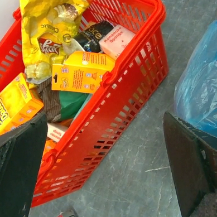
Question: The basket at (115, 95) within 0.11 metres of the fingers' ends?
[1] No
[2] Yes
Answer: [1] No

